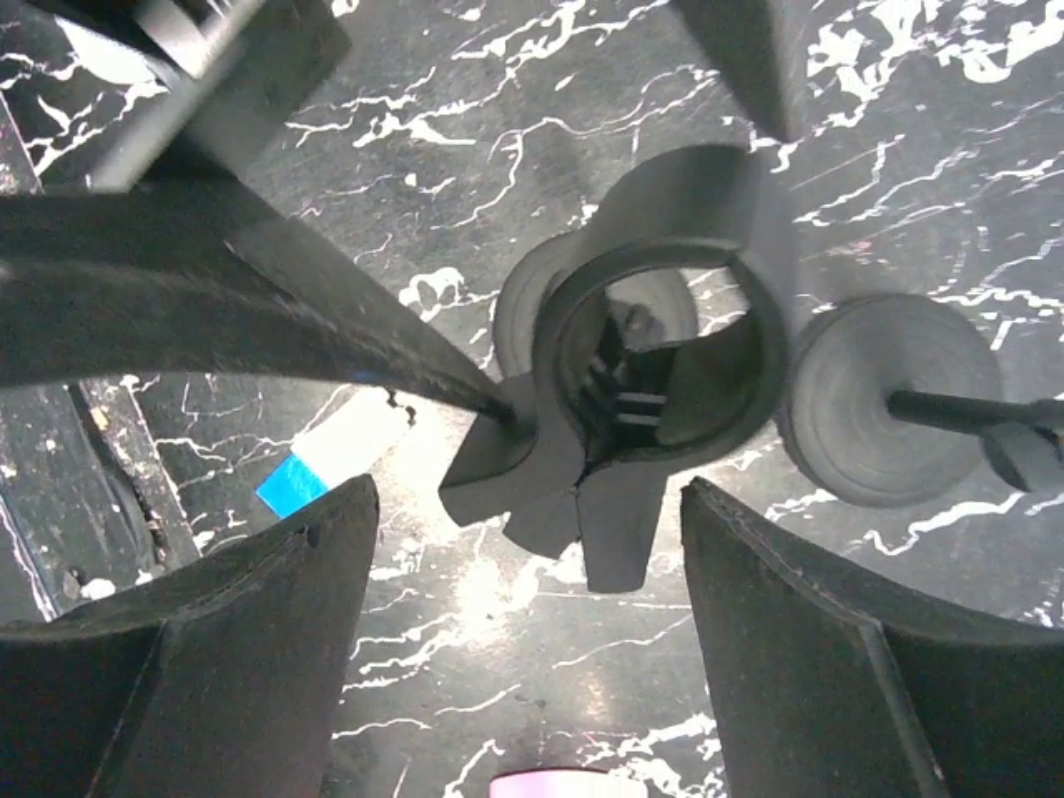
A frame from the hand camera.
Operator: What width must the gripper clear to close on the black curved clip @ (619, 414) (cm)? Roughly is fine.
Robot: 4 cm
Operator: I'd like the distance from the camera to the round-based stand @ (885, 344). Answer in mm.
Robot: 333 mm
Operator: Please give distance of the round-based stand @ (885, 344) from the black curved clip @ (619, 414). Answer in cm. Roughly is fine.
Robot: 26 cm
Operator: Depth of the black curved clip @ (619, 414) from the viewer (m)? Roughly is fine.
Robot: 0.14 m
